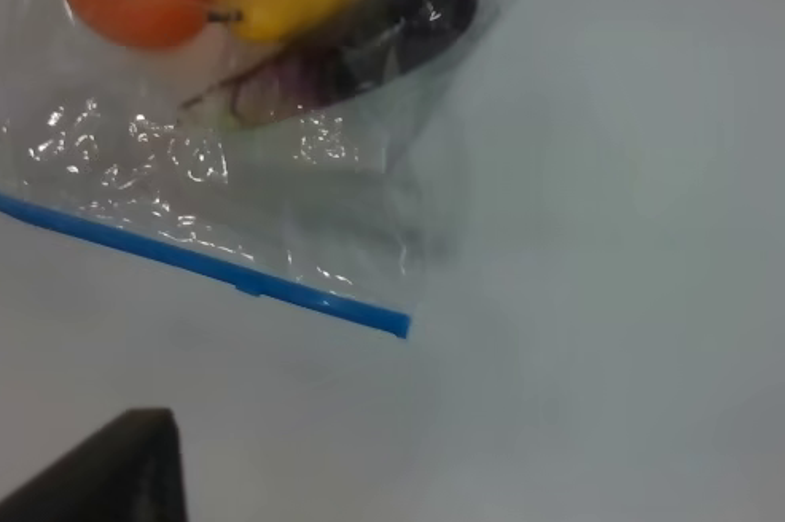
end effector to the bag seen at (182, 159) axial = 0.400m
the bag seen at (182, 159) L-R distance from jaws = 0.152m left
